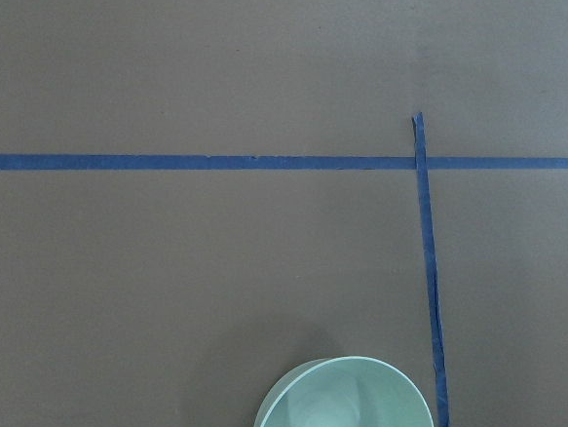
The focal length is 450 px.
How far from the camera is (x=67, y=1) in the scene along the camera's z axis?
0.950 feet

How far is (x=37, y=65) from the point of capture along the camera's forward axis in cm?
28.1

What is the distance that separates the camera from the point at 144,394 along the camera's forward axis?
0.282 meters

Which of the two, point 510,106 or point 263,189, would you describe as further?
point 510,106

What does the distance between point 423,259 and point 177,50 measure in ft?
0.771

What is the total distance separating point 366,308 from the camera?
0.331m

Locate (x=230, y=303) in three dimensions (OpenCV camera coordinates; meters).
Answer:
(-0.036, 0.060, 0.302)

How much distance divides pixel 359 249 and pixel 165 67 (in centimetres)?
18.6

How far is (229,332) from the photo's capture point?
30.0 centimetres

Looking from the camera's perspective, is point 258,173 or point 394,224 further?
point 394,224

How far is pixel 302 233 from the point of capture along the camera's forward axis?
1.055 feet

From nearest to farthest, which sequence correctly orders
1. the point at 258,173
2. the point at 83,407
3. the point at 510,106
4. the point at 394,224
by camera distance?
the point at 83,407 → the point at 258,173 → the point at 394,224 → the point at 510,106

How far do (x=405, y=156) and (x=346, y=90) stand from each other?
69mm

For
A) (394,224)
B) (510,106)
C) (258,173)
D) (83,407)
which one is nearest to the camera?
(83,407)

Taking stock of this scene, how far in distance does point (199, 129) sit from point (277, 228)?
86 millimetres

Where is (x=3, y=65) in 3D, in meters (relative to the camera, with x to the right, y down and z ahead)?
(-0.171, -0.090, 0.275)

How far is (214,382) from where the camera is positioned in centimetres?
29.5

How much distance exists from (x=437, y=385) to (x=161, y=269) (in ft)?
0.727

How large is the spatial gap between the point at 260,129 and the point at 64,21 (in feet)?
0.464

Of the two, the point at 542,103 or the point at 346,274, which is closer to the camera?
the point at 346,274

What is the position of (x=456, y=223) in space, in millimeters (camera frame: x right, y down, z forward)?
(137, 8, 359)

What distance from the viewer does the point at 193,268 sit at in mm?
297

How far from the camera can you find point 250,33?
0.324m
